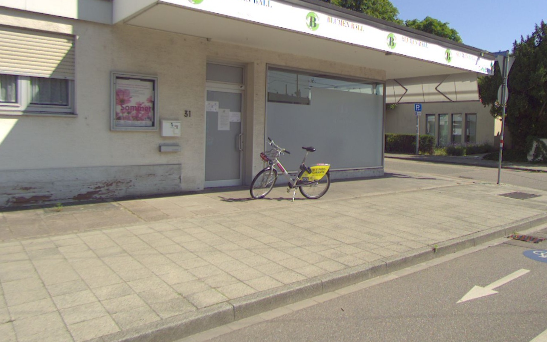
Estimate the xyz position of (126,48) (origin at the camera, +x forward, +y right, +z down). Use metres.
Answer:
(7.80, -2.68, -2.16)

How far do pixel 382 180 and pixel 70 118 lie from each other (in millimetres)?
7492

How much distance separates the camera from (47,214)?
21.5ft

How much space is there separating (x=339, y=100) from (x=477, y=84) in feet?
46.7

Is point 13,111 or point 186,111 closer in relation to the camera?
point 13,111

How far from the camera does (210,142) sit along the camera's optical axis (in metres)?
9.29

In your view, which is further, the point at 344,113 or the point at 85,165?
the point at 344,113

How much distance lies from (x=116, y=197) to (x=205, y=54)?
324 cm

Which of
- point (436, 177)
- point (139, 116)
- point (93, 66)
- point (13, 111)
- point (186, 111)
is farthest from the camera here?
point (436, 177)

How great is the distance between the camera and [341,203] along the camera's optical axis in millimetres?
8005

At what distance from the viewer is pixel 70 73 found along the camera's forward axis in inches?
288

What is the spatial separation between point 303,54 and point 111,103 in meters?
4.64

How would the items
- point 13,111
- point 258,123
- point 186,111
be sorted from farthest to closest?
point 258,123 → point 186,111 → point 13,111

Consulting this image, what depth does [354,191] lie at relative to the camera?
944 cm

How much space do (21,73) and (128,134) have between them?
1.87 metres

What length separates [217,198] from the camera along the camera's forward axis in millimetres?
8112

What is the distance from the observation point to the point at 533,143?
60.9 feet

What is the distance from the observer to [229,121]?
9.28 metres

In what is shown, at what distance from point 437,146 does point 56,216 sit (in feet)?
84.3

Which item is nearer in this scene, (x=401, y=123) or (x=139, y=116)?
(x=139, y=116)

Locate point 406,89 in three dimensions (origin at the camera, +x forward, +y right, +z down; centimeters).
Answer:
(1351, 438, -256)

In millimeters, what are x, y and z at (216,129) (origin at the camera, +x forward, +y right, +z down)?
(9302, -1235, -883)

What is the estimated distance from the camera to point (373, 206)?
7938mm
